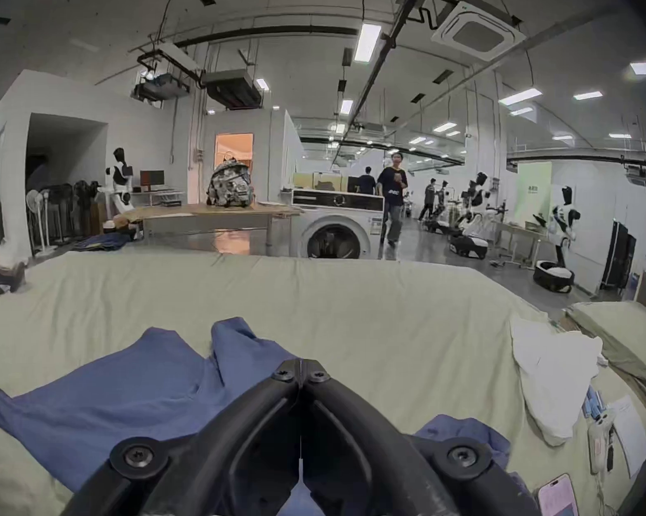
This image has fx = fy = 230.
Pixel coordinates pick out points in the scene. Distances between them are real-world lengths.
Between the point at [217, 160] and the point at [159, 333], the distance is 6.83 meters.
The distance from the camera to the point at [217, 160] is 5.89 meters.
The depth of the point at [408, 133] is 7.42 meters.
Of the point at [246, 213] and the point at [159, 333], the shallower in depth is the point at [159, 333].
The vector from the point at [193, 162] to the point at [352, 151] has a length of 5.20 meters.
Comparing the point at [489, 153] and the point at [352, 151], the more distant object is the point at [352, 151].
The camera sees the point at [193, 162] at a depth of 5.35 meters.
